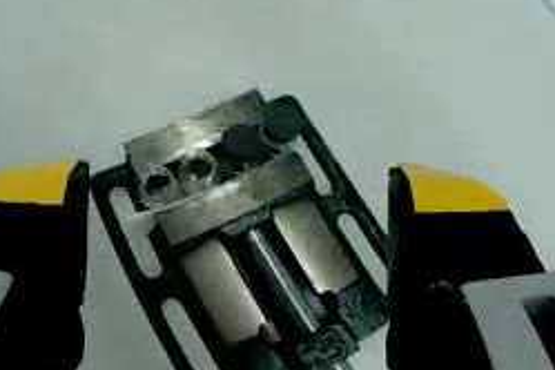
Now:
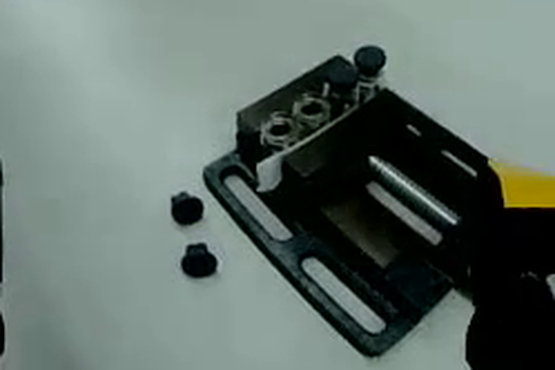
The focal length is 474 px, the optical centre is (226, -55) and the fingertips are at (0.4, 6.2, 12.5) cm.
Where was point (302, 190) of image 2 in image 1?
[169, 250]
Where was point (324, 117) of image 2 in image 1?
[210, 179]
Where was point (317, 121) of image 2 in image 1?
[201, 183]
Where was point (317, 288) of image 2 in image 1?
[171, 332]
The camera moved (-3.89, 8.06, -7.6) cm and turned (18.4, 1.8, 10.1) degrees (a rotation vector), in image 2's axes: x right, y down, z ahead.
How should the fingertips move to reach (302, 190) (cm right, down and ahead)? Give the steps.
Same point in image 1: (169, 250)
Lens distortion: too large to triangulate
Estimated depth ≈ 21.4 cm
Right of the camera ≈ 3.8 cm
Down from the camera ≈ 12.3 cm
Offset = (right, down, depth) − fingertips = (3.8, 12.3, 21.4) − (0.4, 6.2, 12.5) = (3.4, 6.1, 8.9) cm
Between the fingers? no
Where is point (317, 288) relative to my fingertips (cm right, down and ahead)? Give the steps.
Same point in image 1: (171, 332)
Lens distortion: too large to triangulate
Estimated depth ≈ 18.7 cm
Right of the camera ≈ 4.5 cm
Down from the camera ≈ 17.0 cm
Offset = (right, down, depth) − fingertips = (4.5, 17.0, 18.7) − (0.4, 6.2, 12.5) = (4.1, 10.8, 6.2) cm
Between the fingers? no
